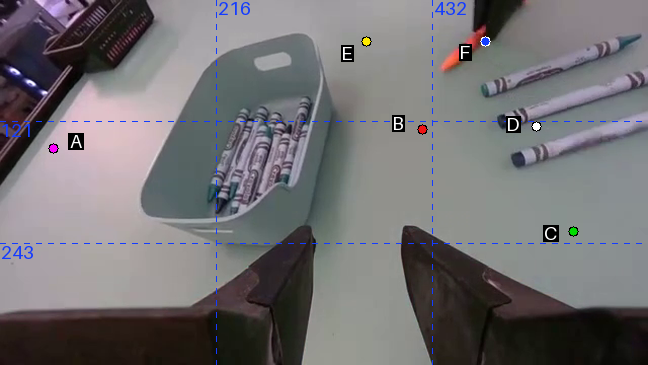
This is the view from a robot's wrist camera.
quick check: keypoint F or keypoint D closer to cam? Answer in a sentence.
Pretty sure it's keypoint D.
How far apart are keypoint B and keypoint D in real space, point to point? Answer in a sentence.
It comes to 6.9 centimetres.
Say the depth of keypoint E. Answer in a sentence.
I'd estimate 31.1 centimetres.
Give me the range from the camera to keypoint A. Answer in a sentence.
It's about 44.6 centimetres away.
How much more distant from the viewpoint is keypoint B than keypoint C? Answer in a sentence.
My estimate is 6.9 centimetres.
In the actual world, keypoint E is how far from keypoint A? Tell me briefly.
About 44.3 centimetres.
